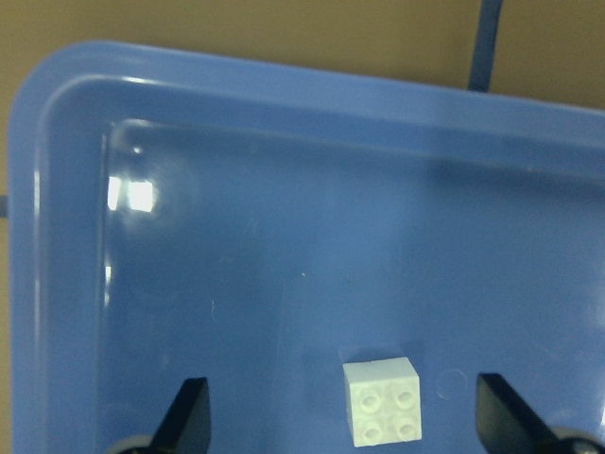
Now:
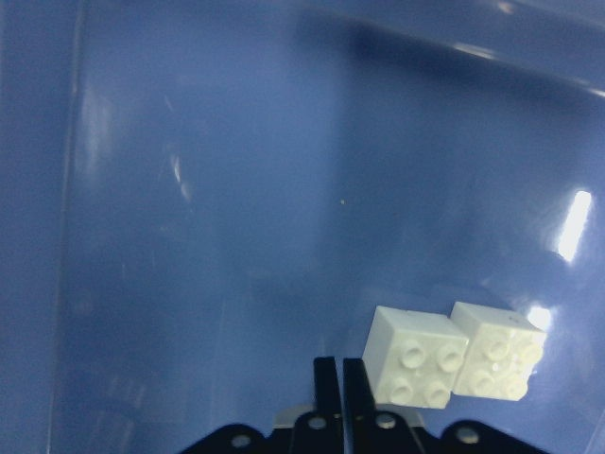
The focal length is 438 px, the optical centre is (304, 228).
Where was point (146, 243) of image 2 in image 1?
[143, 310]
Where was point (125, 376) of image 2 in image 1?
[134, 418]
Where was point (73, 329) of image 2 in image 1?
[93, 379]
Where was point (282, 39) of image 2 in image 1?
[234, 150]
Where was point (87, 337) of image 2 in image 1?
[103, 385]
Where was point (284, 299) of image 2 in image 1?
[256, 352]
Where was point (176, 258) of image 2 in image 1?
[167, 321]
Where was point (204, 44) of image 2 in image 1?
[176, 160]
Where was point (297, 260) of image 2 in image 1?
[264, 319]
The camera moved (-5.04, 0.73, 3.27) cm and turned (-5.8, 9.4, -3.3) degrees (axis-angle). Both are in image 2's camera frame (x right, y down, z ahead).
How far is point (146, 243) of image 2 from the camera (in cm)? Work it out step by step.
Same point in image 1: (143, 310)
Lens distortion: small
Without the rotation = (143, 310) rotated by (5.8, -9.4, 3.3) degrees = (55, 257)
Parallax in x = 55 - 146 = -91 px
Pixels from centre = 55 - 304 = -249 px
Depth = (focal length * move right - pixels from centre * move ahead) / parallax = (438 * (-5.04) - (-249) * 3.27) / (-91) = (-2207.52 - (-814.23)) / (-91) = -1393.29 / (-91) = 15.3 cm
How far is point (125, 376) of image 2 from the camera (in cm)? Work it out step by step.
Same point in image 1: (134, 418)
Lens distortion: small
Without the rotation = (134, 418) rotated by (5.8, -9.4, 3.3) degrees = (43, 368)
Parallax in x = 43 - 125 = -82 px
Pixels from centre = 43 - 304 = -261 px
Depth = (focal length * move right - pixels from centre * move ahead) / parallax = (438 * (-5.04) - (-261) * 3.27) / (-82) = (-2207.52 - (-853.47)) / (-82) = -1354.05 / (-82) = 16.5 cm
